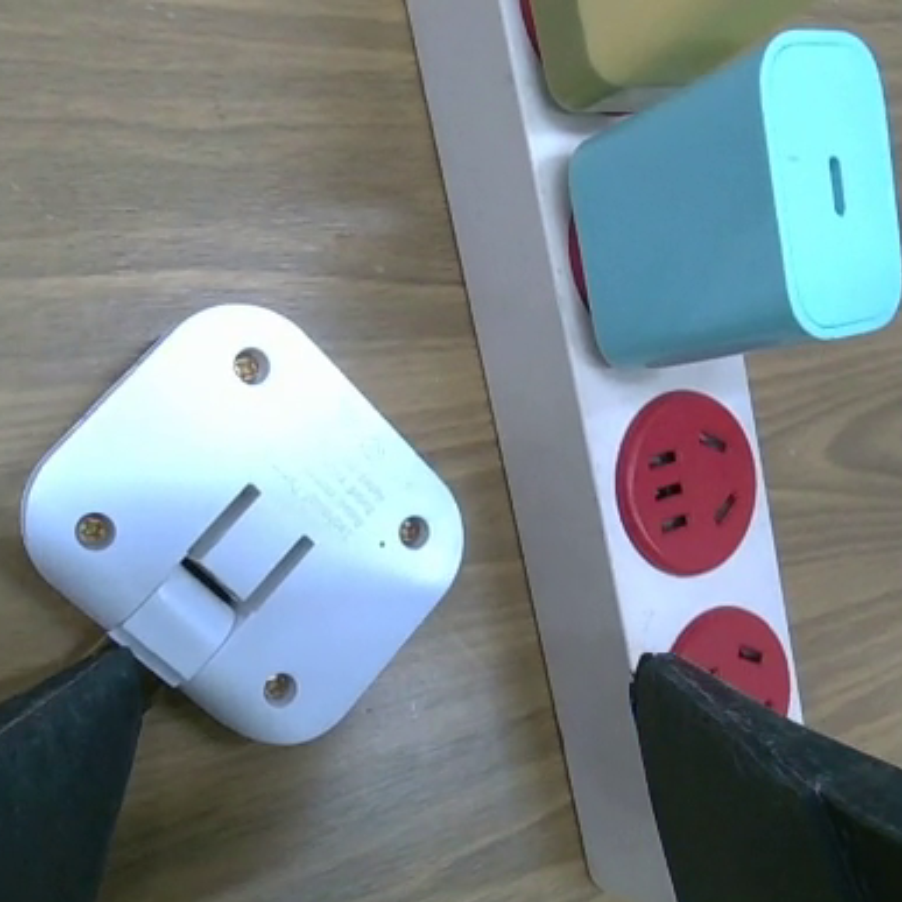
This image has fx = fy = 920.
To line up with the white plug adapter at (231, 513), should the gripper head left or head right?
left

Of the white power strip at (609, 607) and the teal adapter at (737, 227), which is closer to the fingertips on the gripper?
the white power strip

